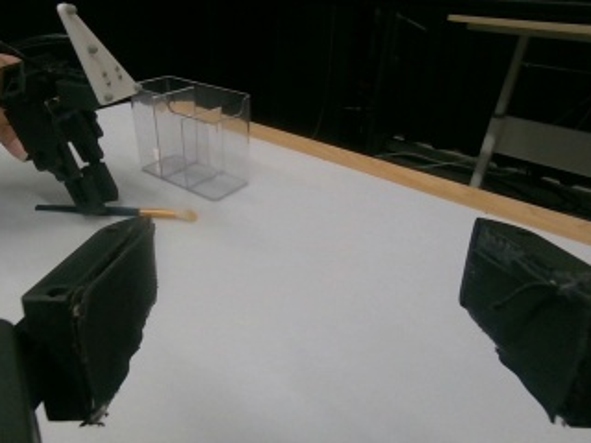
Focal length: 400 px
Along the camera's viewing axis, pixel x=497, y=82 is 73.7 inches out.
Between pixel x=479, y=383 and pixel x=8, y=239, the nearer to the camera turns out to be pixel x=479, y=383.
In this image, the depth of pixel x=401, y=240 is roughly 15.0 inches.
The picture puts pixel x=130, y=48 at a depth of 48.6 inches.
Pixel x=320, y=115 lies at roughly 72.8 inches from the camera.
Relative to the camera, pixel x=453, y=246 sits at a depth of 14.9 inches.
